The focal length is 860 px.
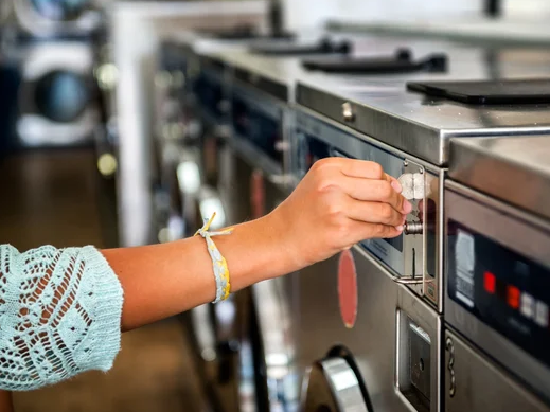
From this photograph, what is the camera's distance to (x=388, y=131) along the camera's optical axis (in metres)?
0.97

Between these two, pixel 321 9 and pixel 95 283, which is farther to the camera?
pixel 321 9

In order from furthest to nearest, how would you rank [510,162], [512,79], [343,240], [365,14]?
[365,14] > [512,79] > [343,240] > [510,162]

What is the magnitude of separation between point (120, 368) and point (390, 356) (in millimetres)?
2092

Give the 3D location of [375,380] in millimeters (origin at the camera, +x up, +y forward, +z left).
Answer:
(-219, 1081, -126)

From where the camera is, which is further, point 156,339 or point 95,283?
point 156,339

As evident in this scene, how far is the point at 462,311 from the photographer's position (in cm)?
80

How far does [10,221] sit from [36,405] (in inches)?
88.7

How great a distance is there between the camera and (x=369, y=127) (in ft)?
3.40

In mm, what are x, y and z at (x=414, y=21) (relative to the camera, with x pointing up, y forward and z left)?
(700, 3275, -531)

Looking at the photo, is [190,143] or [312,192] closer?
[312,192]

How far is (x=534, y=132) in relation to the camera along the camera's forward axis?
805 millimetres

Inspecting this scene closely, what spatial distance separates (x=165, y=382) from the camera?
2.84 meters

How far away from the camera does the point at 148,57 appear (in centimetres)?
395

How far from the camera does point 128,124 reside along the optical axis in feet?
13.0

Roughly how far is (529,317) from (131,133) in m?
3.45

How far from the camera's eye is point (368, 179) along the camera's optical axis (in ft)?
2.78

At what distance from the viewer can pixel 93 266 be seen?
909 millimetres

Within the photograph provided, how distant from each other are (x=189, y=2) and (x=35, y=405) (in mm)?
2147

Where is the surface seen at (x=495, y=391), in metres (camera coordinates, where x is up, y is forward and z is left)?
(-0.16, 0.74, -0.19)

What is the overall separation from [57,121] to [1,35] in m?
0.80

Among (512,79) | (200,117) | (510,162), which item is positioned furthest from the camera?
(200,117)

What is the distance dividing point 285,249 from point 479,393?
256 mm
